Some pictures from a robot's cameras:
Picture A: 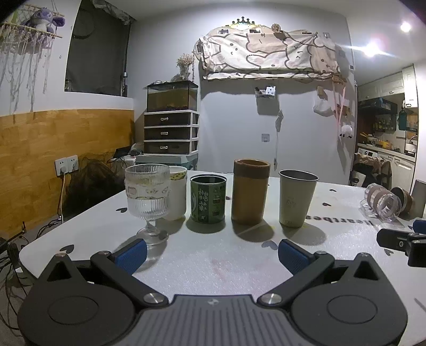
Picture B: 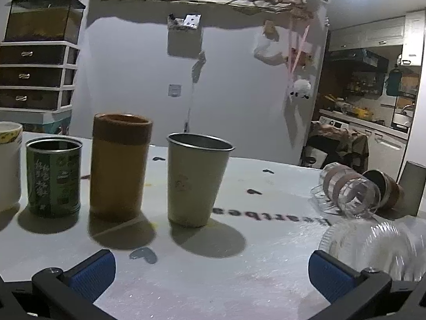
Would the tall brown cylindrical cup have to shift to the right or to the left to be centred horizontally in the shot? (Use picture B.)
right
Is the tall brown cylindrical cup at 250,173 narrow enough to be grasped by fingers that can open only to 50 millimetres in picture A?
no
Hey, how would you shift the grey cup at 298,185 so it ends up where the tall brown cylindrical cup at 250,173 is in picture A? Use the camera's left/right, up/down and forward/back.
left: 87 millimetres; up: 21 millimetres; forward: 14 millimetres
